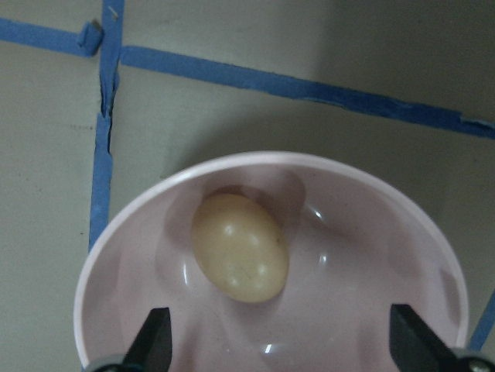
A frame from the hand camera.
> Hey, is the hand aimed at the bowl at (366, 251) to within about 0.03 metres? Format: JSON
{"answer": false}
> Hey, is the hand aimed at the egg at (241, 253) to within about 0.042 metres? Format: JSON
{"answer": true}
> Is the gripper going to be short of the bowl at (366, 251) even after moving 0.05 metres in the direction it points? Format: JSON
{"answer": false}
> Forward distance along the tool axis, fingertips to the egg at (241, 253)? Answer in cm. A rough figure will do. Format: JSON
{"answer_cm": 1}
